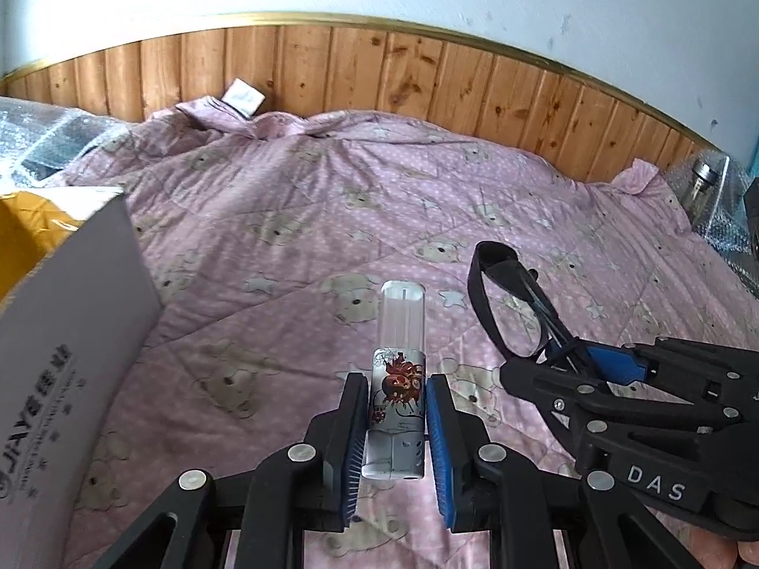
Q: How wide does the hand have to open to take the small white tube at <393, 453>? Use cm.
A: 1.8 centimetres
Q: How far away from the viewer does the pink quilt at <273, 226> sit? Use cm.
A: 37.1 centimetres
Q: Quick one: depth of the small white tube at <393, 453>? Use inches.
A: 4.5 inches
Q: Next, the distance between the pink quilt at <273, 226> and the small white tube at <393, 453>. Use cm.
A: 31.5 centimetres
